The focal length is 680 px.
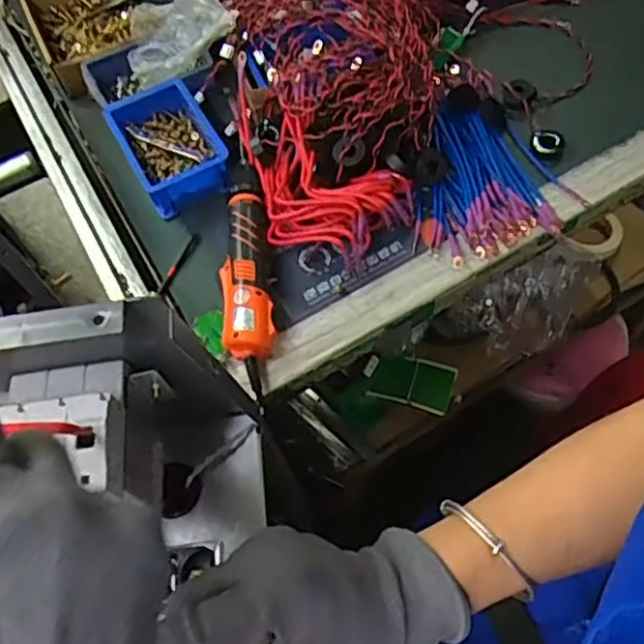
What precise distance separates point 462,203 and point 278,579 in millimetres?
521

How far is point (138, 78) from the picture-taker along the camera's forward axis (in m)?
0.842

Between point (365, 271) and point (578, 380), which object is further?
point (578, 380)

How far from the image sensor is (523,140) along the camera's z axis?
0.778 m

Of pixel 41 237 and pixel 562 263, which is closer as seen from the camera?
pixel 41 237

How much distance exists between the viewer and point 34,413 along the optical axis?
0.297m

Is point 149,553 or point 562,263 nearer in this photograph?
point 149,553

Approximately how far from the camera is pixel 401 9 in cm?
78.1

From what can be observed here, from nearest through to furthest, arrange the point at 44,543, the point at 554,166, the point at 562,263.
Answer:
the point at 44,543 → the point at 554,166 → the point at 562,263

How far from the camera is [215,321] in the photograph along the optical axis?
27.20 inches

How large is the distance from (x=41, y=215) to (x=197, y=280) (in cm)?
23.6

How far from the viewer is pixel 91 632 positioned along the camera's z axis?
0.531 feet

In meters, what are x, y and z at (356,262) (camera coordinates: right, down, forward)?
(0.036, -0.062, 0.705)

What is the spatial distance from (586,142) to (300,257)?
1.185 ft

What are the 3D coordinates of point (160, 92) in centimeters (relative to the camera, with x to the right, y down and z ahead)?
(-19.1, -27.2, 80.2)

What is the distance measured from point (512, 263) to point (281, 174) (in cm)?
26.8

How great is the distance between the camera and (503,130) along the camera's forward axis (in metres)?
0.785

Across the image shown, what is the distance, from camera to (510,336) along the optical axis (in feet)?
3.511

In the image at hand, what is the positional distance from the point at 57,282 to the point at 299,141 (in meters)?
0.301

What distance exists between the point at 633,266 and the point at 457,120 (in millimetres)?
504

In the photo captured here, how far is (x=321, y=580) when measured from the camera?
0.968 feet

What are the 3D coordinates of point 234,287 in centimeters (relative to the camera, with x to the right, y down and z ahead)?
(-8.6, -3.4, 67.4)

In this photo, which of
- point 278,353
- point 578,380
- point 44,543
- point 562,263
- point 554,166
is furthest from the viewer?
point 578,380
